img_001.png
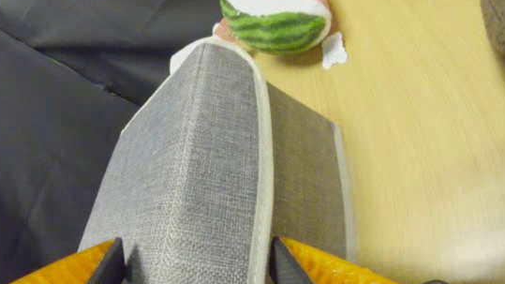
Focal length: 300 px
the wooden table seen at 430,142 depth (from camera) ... 21.5cm.
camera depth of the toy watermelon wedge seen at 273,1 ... 34.0cm.
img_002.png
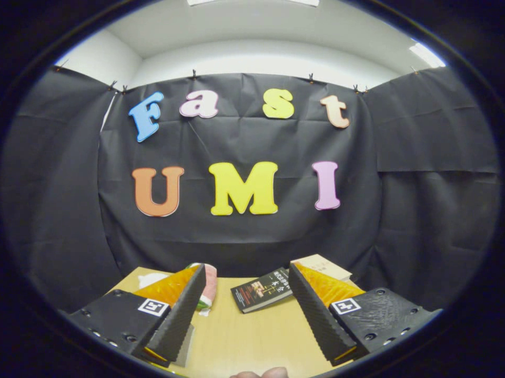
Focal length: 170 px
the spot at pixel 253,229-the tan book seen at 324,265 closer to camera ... The tan book seen at 324,265.
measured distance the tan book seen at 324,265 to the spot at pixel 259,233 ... 38.2cm.
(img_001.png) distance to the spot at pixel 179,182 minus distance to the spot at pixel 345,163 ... -14.6cm.
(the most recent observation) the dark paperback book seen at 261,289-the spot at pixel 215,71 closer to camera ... The dark paperback book seen at 261,289.
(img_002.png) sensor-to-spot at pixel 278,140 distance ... 89.3cm.
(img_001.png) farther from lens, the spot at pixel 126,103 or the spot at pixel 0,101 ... The spot at pixel 126,103.
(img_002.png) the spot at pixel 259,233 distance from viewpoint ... 86.6cm.
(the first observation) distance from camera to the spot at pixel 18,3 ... 66.5cm.
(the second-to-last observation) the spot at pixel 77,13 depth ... 72.3cm.
